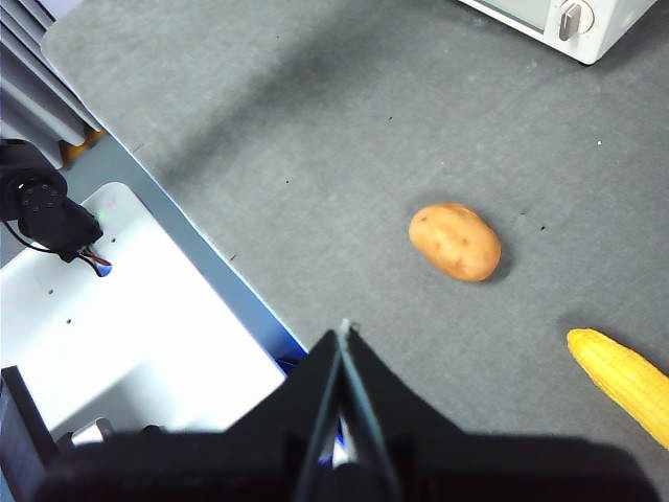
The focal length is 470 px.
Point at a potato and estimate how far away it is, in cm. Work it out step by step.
Position in the image: (446, 230)
Edge pixels: (424, 208), (489, 274)
Apparent span = √((489 - 424)² + (274 - 208)²) = 93 px
Actual span ≈ 8.7 cm
Depth = focal length · actual span / apparent span = 470 · 8.7 / 93 = 44.0 cm
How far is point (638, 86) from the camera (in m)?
0.508
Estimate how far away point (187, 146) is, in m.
0.599
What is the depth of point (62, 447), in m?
0.369
